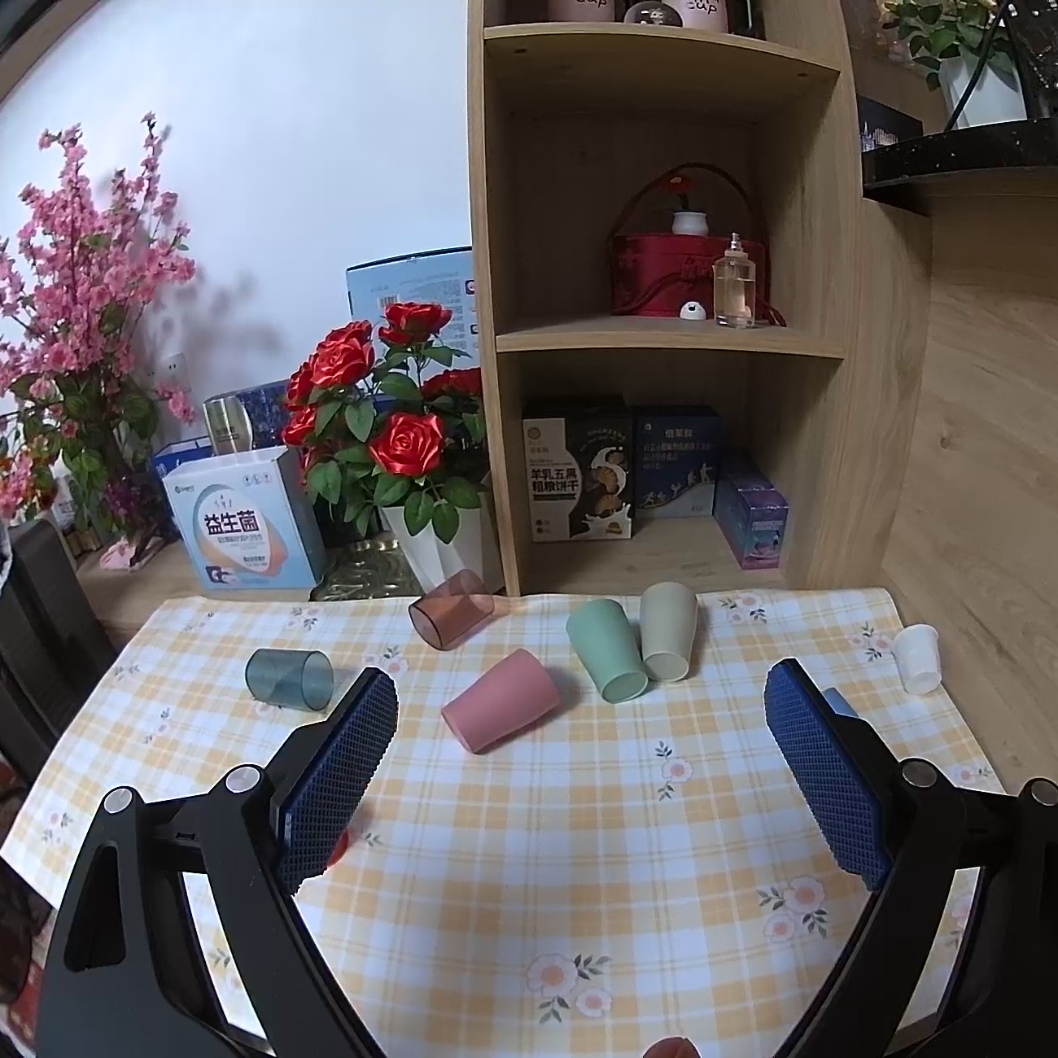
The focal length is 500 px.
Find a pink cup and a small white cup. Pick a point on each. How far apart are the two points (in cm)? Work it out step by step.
Pink cup: at (501, 701), depth: about 46.5 cm
Small white cup: at (920, 657), depth: about 47.9 cm
Gap across the image: about 47.7 cm
Depth gap = 47.9 - 46.5 = 1.4 cm
Distance = sqrt(gap across the image^2 + depth gap^2) = sqrt(47.7^2 + 1.4^2) = 47.7 cm
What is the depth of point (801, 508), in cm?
68.2
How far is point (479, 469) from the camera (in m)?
0.635
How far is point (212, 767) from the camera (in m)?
0.417
